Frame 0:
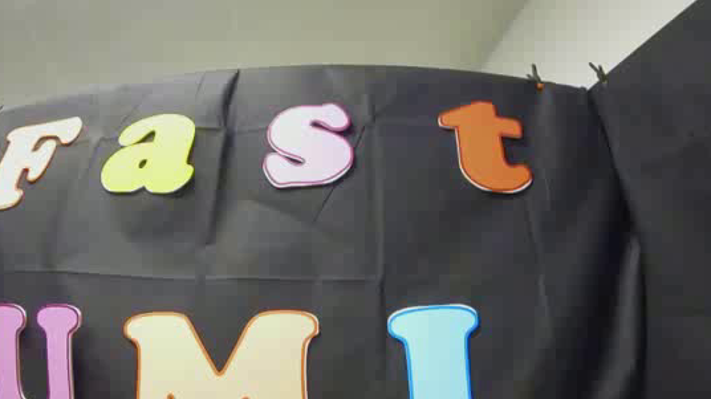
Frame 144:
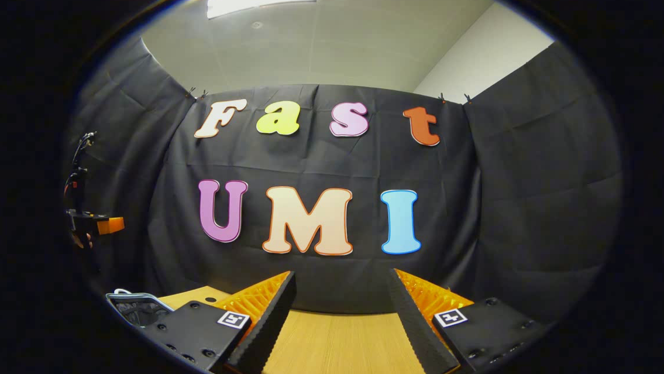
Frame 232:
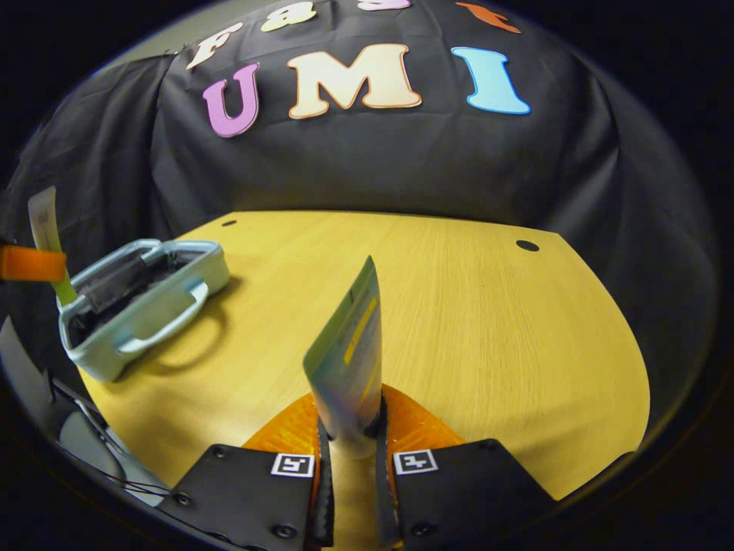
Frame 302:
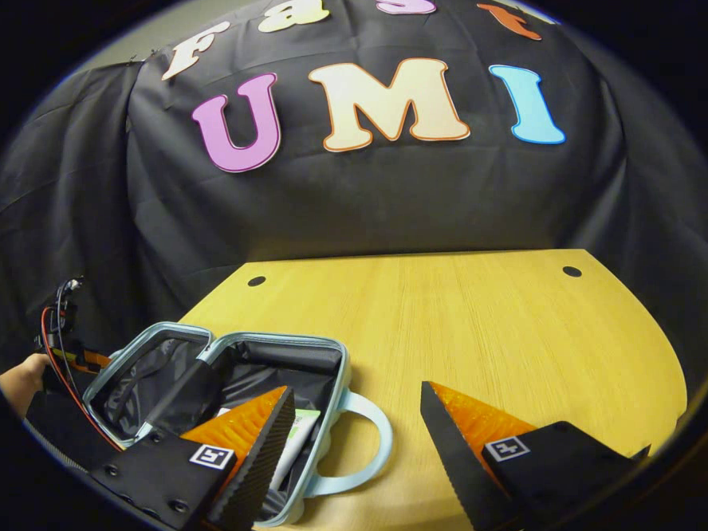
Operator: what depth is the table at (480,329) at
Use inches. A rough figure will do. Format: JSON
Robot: {"result_in": 16}
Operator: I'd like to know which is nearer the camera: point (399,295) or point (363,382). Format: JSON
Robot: {"result": "point (363,382)"}
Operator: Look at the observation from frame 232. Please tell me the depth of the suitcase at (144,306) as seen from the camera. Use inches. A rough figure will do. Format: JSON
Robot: {"result_in": 9}
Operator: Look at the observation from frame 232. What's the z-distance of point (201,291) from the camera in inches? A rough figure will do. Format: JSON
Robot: {"result_in": 12}
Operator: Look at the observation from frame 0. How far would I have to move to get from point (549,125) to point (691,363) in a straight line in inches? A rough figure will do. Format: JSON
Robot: {"result_in": 29}
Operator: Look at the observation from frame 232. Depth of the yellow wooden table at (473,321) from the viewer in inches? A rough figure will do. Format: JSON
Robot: {"result_in": 12}
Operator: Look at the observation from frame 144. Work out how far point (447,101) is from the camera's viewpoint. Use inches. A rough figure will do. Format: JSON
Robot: {"result_in": 39}
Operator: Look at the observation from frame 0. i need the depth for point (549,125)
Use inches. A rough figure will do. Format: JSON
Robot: {"result_in": 41}
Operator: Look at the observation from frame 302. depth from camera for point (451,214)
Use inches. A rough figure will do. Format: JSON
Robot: {"result_in": 26}
